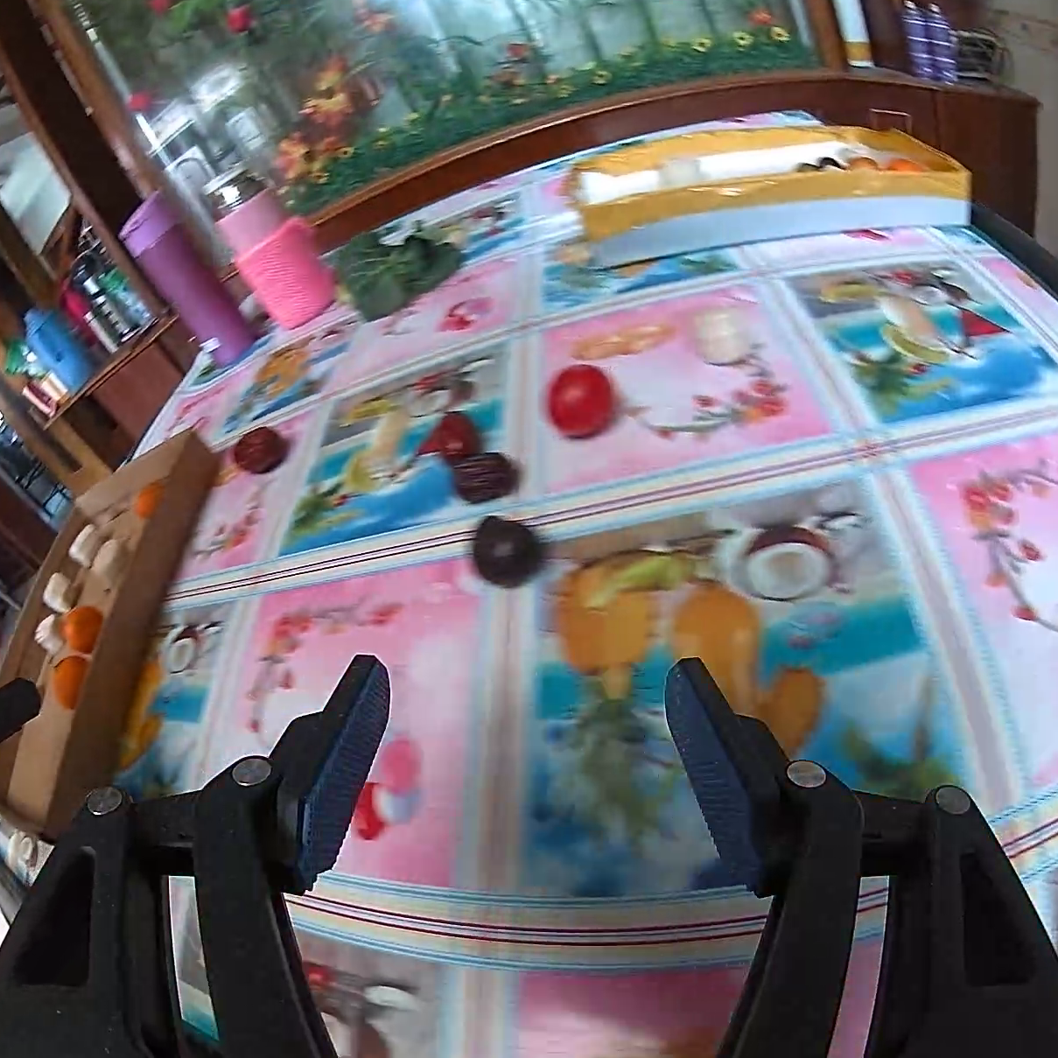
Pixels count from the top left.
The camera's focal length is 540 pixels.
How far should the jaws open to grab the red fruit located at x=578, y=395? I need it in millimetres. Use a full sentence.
Measured across, the red fruit located at x=578, y=395 comes to 29mm.
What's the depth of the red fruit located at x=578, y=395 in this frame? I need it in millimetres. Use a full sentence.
From the viewpoint of this photo, the red fruit located at x=578, y=395 is 218mm away.
